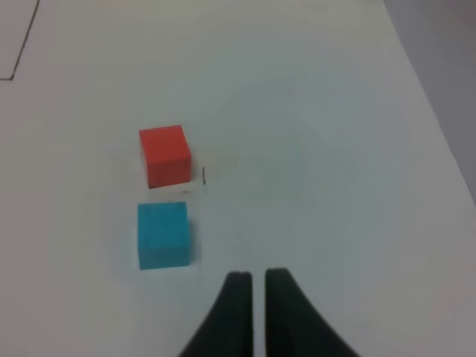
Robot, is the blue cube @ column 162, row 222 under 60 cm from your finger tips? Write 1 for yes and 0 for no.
1

